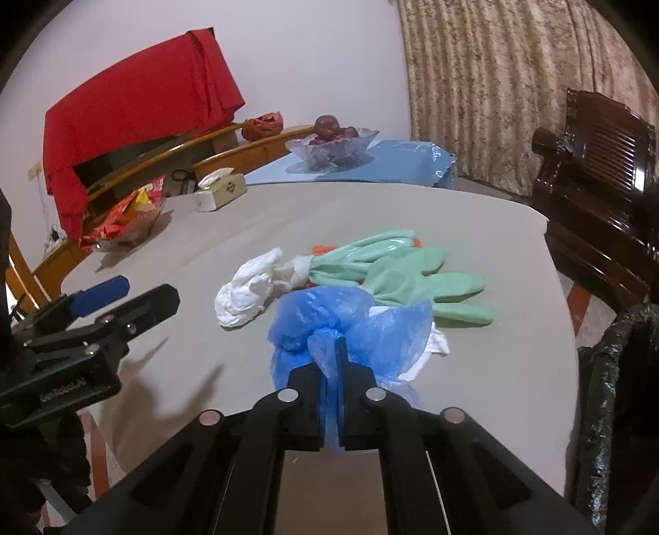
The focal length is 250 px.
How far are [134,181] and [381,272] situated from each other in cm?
162.8

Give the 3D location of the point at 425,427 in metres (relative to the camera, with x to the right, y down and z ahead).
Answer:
(0.030, 0.047, 0.066)

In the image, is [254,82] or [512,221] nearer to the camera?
[512,221]

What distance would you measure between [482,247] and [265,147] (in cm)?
128.8

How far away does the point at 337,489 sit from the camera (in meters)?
0.117

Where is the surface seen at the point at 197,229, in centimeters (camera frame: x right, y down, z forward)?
(-28.5, -11.2, 48.6)

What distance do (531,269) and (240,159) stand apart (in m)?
1.336

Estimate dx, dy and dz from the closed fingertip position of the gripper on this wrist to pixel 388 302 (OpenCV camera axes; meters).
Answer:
(0.046, -0.019, 0.070)

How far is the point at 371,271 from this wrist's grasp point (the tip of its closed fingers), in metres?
0.113

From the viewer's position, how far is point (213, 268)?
0.340 metres

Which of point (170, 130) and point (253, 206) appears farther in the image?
point (170, 130)

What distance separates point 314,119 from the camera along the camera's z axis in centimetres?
161.2

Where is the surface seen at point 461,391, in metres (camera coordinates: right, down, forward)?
(0.095, 0.080, 0.153)

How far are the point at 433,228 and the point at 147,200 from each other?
67.7 centimetres

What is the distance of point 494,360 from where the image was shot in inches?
6.45

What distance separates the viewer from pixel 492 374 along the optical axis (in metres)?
0.155

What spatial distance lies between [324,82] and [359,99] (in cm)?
36.6

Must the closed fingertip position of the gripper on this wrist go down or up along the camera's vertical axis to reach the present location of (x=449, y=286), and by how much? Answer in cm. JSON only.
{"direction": "up", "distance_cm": 3.1}

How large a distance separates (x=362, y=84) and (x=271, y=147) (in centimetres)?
116.1

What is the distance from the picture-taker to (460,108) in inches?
61.76

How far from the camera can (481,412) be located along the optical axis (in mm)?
135

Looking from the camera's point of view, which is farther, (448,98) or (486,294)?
(448,98)

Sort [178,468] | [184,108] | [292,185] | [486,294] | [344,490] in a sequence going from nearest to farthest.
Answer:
[178,468] < [344,490] < [486,294] < [292,185] < [184,108]

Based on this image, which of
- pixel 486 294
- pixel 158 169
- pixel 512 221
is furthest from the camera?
pixel 158 169

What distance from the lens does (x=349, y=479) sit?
0.398 feet

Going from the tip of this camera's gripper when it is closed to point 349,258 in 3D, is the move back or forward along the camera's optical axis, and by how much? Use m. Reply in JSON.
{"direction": "forward", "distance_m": 0.119}

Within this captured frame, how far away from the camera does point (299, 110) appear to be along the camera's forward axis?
1.506m
